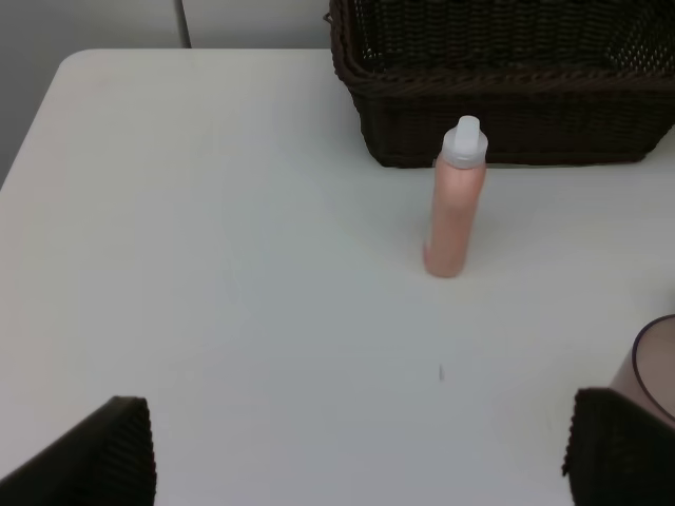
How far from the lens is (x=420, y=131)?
0.502 metres

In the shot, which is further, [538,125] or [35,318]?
[538,125]

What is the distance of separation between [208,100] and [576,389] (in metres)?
0.408

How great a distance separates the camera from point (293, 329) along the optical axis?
436mm

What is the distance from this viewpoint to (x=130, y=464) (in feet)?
0.361

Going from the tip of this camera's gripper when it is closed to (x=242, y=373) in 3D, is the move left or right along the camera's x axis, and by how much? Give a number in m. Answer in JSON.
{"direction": "left", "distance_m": 0.069}

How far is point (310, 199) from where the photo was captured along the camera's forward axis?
0.520 meters

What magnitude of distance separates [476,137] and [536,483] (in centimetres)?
20.4

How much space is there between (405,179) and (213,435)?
0.263 metres

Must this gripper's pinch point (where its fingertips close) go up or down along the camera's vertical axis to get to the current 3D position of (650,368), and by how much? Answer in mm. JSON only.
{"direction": "down", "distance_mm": 26}

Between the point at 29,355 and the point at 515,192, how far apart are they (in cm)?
37.9

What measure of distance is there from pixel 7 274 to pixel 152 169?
0.141m

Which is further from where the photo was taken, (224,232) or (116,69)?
(116,69)

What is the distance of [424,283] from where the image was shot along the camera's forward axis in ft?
1.520

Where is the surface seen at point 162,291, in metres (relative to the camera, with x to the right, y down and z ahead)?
(-0.128, 0.025, 0.457)

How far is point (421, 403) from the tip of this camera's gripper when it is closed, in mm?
287

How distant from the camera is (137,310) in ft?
1.464

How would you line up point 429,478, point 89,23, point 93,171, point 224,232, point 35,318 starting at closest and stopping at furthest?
1. point 429,478
2. point 35,318
3. point 224,232
4. point 93,171
5. point 89,23

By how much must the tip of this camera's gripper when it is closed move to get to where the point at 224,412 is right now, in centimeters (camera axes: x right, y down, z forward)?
(-7.7, 6.6, 27.2)

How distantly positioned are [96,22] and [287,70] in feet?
0.694

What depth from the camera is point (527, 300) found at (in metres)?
0.452

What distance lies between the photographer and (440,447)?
1.251ft

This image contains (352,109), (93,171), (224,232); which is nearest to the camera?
(224,232)

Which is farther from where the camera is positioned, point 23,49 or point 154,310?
point 23,49

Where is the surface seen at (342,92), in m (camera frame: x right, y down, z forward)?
(-0.001, -0.158, 0.614)

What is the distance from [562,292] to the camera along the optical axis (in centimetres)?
45.7

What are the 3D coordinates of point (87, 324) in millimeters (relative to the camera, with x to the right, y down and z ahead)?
(-174, 46, 438)
